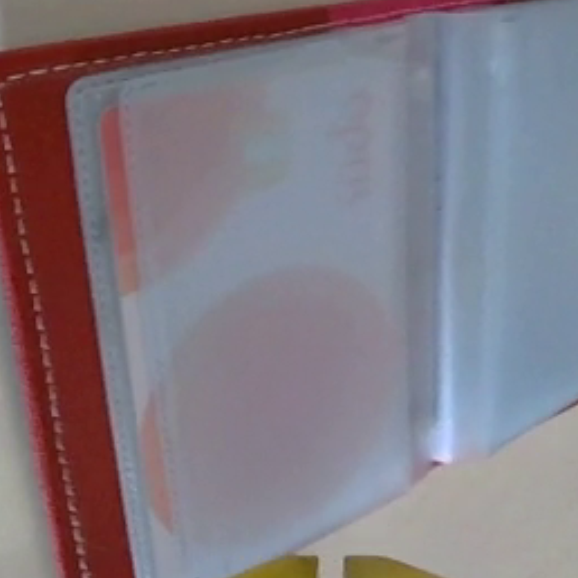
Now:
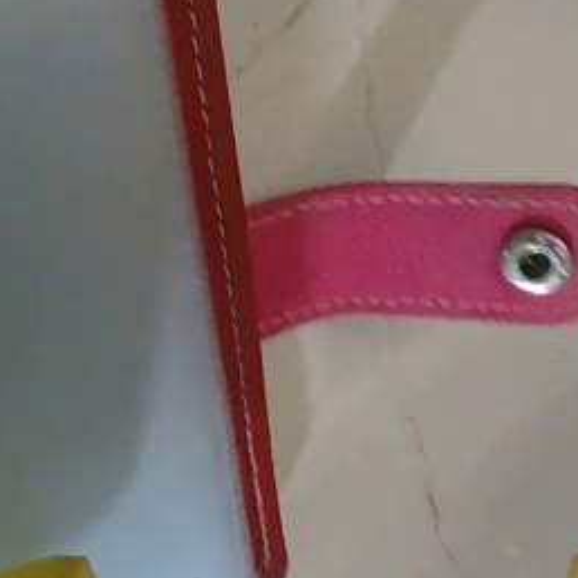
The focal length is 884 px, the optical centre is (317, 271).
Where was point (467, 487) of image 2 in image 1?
out of view
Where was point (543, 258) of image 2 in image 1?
out of view
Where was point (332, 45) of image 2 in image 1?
out of view
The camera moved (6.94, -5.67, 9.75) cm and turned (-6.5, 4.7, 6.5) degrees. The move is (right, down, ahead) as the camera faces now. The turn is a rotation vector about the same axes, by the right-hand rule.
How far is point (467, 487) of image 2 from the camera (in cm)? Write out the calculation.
Match in image 1: out of view, so can't triangulate
Depth ~ 18.6 cm
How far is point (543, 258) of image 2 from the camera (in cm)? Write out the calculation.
Match in image 1: out of view, so can't triangulate
Depth ~ 11.1 cm
